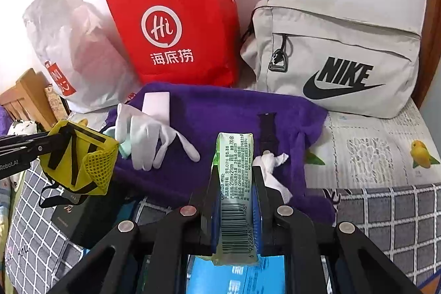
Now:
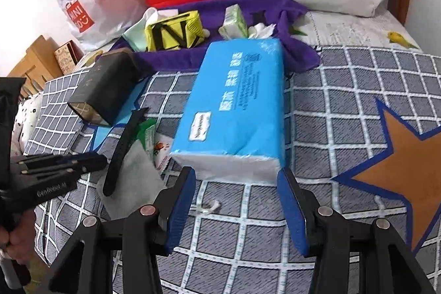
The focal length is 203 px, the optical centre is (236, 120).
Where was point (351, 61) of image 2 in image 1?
[368, 218]
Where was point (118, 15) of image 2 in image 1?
[102, 85]
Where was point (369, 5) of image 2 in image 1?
[398, 105]
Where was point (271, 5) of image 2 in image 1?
[284, 108]
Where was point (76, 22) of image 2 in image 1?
[58, 85]
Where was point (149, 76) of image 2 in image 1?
[137, 200]
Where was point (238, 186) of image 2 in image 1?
out of view
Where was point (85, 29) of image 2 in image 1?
[68, 95]
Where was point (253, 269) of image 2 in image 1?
out of view
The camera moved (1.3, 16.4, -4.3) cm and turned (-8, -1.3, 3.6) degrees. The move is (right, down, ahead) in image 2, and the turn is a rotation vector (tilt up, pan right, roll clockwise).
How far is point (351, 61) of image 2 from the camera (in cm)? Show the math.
In image 1: (368, 218)
Lens distortion: too large to triangulate
Depth by eye ≈ 24.3 cm
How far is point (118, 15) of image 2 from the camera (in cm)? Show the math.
In image 1: (102, 85)
Lens distortion: too large to triangulate
Depth by eye ≈ 41.3 cm
